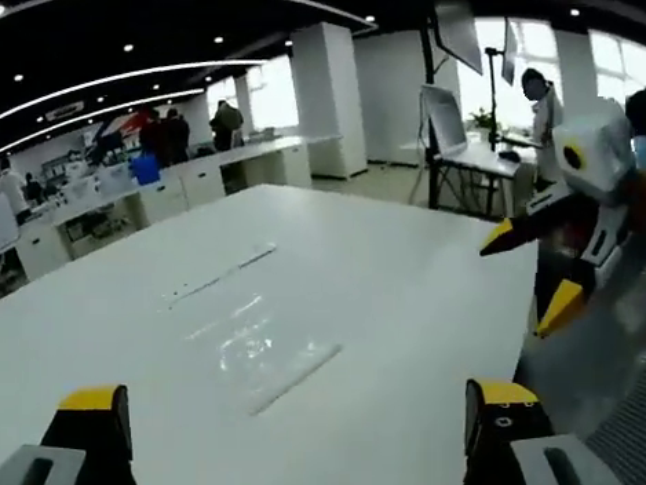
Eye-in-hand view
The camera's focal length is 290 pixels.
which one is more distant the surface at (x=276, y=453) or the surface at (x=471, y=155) surface at (x=471, y=155)
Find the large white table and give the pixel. (x=394, y=292)
